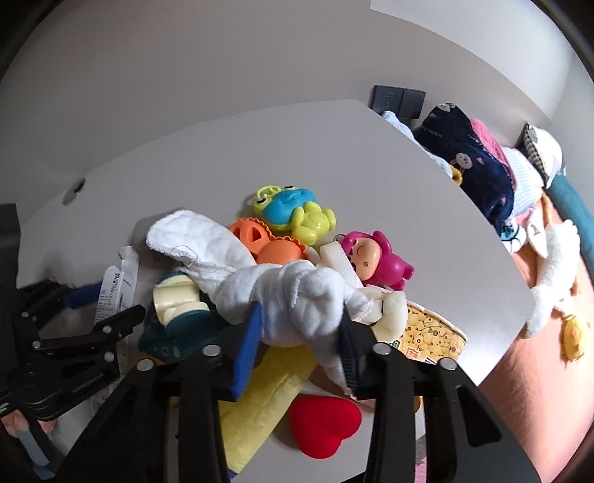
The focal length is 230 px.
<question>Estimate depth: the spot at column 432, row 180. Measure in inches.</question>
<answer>The depth is 10.4 inches.</answer>
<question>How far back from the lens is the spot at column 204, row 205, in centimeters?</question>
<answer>About 22.7 centimeters.</answer>
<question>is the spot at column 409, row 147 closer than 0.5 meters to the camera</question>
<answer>Yes</answer>
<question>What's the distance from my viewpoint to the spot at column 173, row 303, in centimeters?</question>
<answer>About 12.7 centimeters.</answer>
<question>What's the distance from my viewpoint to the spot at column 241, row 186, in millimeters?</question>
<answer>The camera is 243 millimeters from the spot at column 241, row 186.</answer>
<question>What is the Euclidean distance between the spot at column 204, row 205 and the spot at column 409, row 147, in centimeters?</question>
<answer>My estimate is 31.2 centimeters.</answer>
